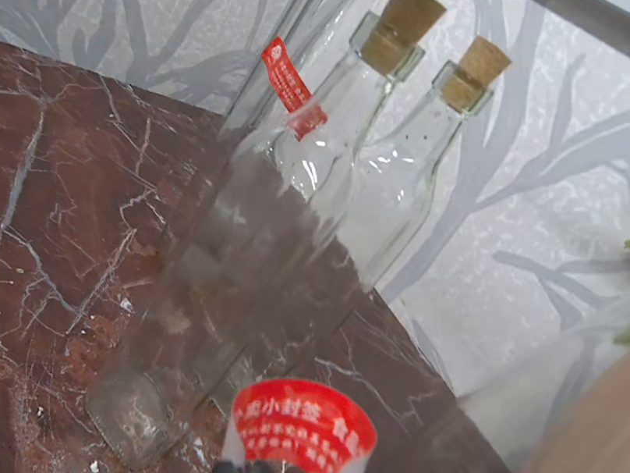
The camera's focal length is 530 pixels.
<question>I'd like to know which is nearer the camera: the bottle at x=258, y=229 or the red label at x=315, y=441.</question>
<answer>red label</answer>
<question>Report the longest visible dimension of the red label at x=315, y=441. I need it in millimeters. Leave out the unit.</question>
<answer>29</answer>
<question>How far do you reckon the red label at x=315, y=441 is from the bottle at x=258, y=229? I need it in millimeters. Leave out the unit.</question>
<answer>142</answer>
